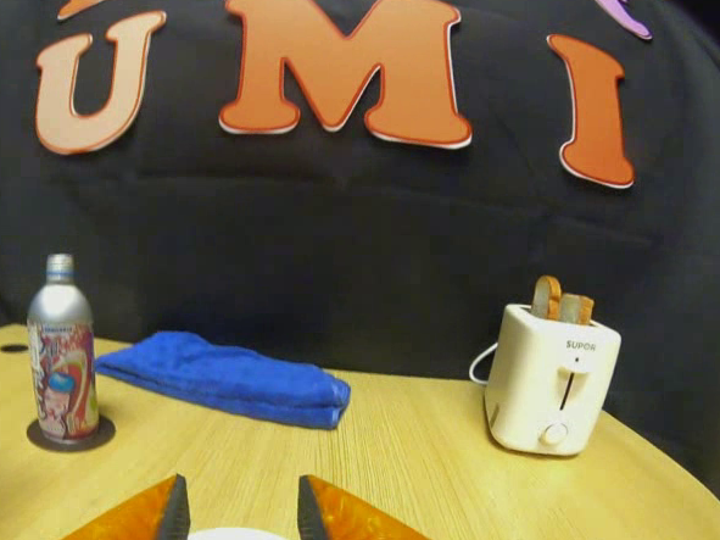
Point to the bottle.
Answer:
(62, 351)

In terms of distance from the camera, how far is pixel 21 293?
0.587 metres

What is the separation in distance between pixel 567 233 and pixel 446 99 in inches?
11.15

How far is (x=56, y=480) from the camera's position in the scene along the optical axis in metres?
0.200

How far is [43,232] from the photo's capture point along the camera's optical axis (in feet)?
1.849

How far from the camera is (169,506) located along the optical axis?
9.1cm

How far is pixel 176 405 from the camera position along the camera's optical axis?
40.9 cm

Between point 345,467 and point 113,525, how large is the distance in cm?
29.4

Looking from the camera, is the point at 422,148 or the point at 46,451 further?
the point at 422,148

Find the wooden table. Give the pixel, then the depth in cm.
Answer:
(431, 473), 33.3 cm

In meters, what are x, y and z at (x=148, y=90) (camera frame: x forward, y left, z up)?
(0.519, 0.319, 0.357)

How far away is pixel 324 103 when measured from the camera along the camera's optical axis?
52.7cm

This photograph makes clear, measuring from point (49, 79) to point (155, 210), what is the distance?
0.421 m

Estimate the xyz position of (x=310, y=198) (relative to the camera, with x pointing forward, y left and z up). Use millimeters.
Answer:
(562, 69, 120)

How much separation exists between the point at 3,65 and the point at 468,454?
1.166 meters

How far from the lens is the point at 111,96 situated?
1.697 ft

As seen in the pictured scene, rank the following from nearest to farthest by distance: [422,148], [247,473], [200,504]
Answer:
[200,504] → [247,473] → [422,148]

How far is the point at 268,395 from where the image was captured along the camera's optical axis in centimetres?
42.6

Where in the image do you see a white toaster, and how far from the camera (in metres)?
(551, 394), 0.362 metres

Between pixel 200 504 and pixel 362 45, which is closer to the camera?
pixel 200 504
